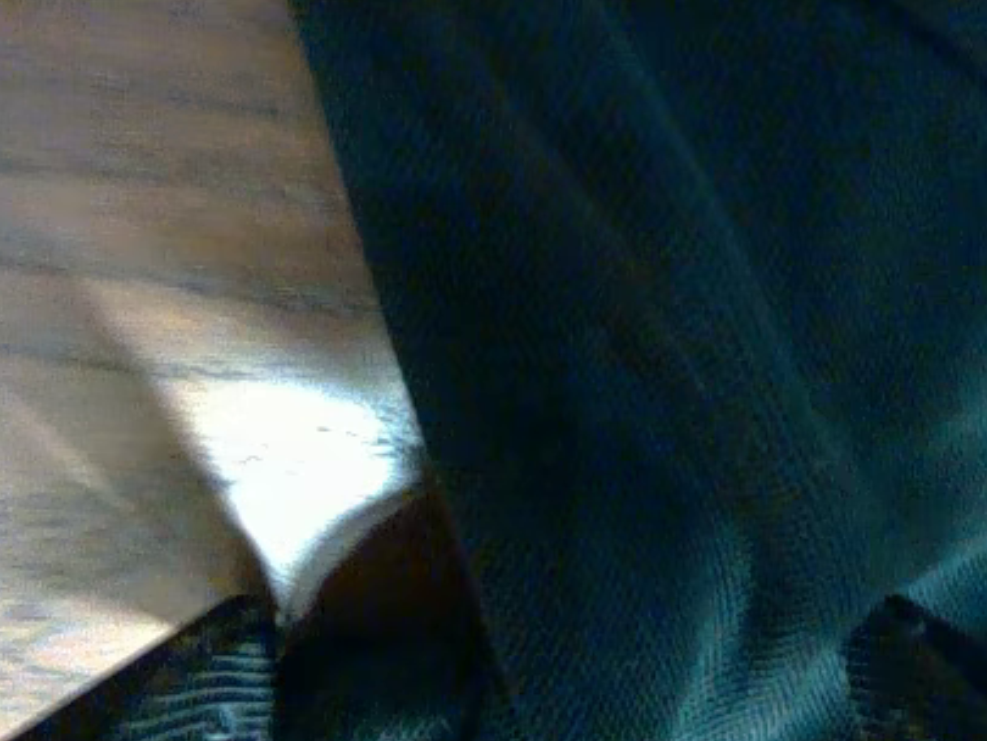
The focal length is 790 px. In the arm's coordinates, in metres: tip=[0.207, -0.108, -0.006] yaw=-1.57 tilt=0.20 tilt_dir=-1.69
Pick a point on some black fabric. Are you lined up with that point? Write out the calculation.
Black fabric: at (841, 193)
Spot straight below the gripper: (555, 635)
Error right in the picture ≈ 0.032 m
Error up in the picture ≈ 0.051 m
Picture right, in the arm's axes = (cos(yaw), sin(yaw)) = (cos(-1.57), sin(-1.57)) = (0.001, -1.000)
Picture up, in the arm's axes = (-sin(yaw), cos(yaw)) = (1.000, 0.001)
Move = error right · picture right + error up · picture up = 0.032 · (0.001, -1.000) + 0.051 · (1.000, 0.001) = (0.051, -0.032) m
Target = tip + move = (0.207, -0.108) + (0.051, -0.032) = (0.258, -0.140) m
Distance to move = √(0.051² + (-0.032)²) = 0.060 m
Lined up (within 0.02 m)? 0.060 ≥ 0.02, so no
